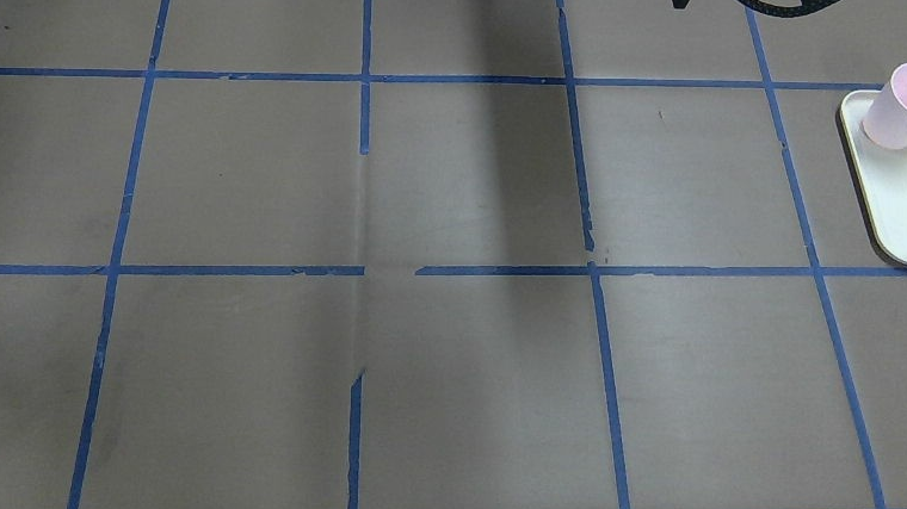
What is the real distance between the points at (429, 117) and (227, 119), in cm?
22.7
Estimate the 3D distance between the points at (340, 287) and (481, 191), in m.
0.185
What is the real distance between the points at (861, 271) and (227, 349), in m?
0.657
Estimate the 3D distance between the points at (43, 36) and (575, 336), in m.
0.698
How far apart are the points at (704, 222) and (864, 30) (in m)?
0.366
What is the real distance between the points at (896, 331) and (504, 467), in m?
0.429
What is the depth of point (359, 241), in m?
0.868
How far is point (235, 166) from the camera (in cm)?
90.8
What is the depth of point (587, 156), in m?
0.936
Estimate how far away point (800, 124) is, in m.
0.962
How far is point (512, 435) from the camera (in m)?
0.778
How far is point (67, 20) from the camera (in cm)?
99.1
